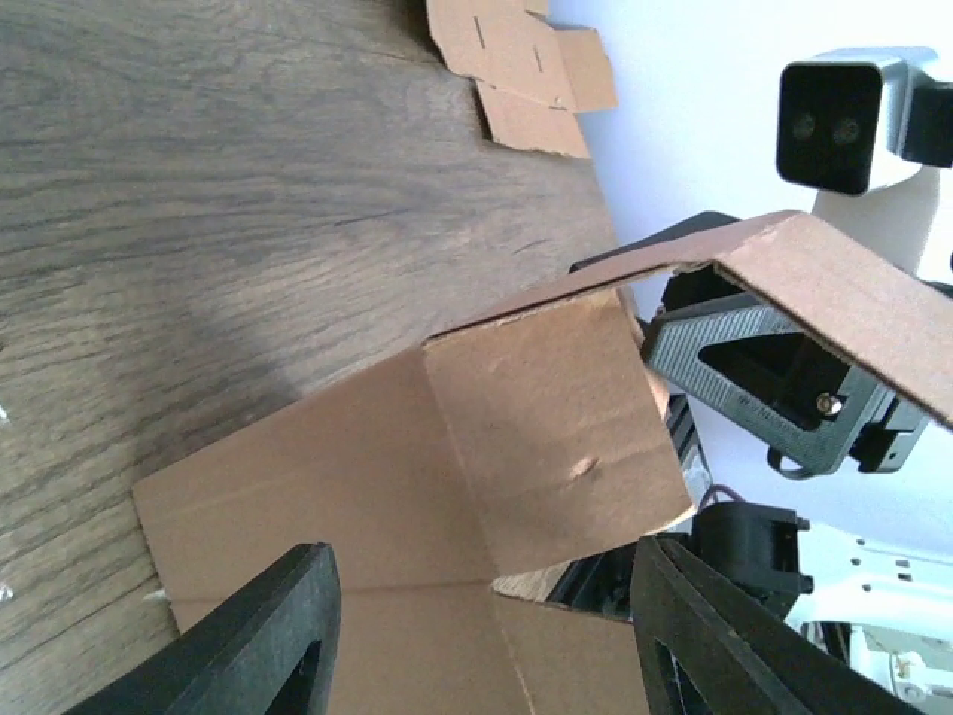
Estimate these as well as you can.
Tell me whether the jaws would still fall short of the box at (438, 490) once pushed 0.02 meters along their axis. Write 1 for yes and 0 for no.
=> 1
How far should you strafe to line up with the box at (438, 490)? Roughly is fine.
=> Left: 1 centimeter.
